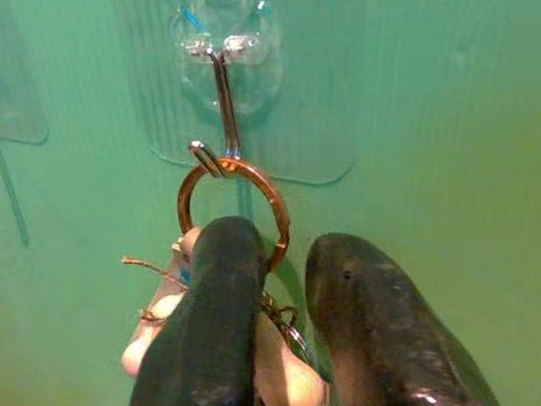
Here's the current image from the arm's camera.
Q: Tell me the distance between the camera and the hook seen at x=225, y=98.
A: Depth: 105 millimetres.
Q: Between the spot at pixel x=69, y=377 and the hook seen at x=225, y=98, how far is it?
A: Best guess: 180 millimetres.
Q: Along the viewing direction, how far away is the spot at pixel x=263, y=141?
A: Roughly 107 millimetres.
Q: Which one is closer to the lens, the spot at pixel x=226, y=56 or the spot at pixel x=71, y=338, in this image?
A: The closer one is the spot at pixel x=226, y=56.
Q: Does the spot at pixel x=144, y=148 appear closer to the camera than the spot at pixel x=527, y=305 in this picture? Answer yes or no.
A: No
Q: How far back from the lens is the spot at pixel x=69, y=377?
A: 219 millimetres, roughly.
